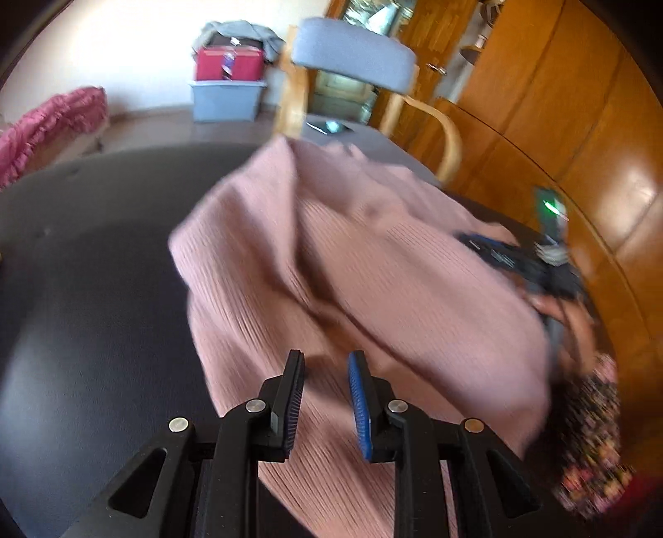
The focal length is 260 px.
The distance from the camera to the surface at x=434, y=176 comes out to 67.2 centimeters.
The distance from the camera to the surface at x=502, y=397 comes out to 13.0 centimeters.
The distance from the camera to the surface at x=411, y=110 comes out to 158.0 centimeters.
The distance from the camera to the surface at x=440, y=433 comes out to 6.4 centimeters.
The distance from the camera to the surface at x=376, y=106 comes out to 221.3 centimeters.
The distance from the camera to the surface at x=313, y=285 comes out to 17.0 centimeters.
